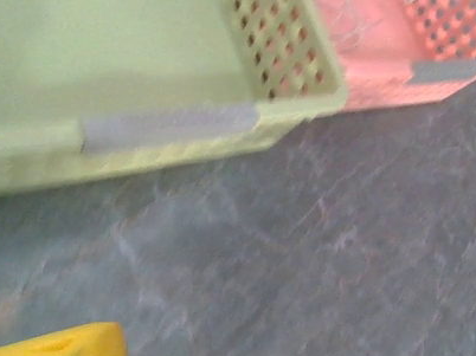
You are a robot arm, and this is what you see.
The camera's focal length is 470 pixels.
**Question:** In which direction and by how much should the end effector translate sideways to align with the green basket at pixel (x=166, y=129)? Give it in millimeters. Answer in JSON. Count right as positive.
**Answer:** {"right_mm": -60}

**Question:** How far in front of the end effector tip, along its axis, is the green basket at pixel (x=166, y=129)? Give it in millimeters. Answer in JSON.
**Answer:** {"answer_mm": 115}

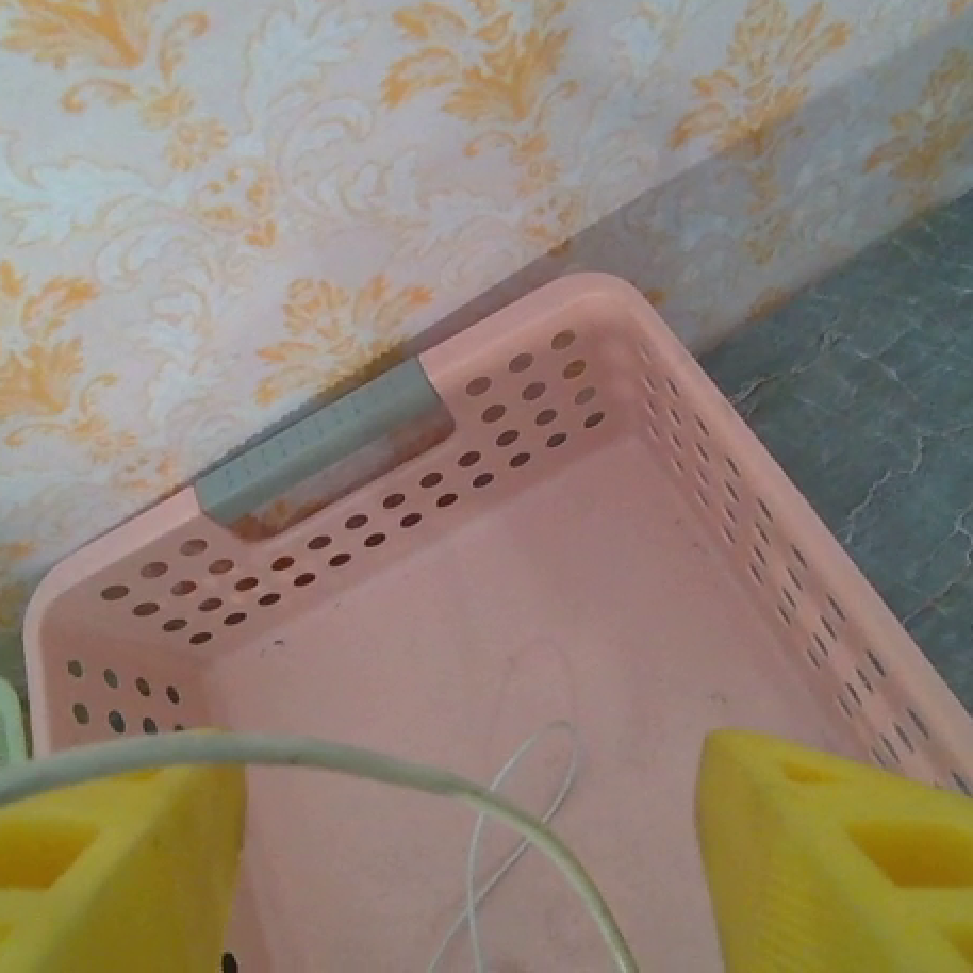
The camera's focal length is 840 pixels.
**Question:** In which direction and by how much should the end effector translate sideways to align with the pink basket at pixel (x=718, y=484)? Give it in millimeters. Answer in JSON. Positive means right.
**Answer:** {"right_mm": 71}

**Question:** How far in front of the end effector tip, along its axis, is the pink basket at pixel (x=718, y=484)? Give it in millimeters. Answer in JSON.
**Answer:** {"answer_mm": 143}

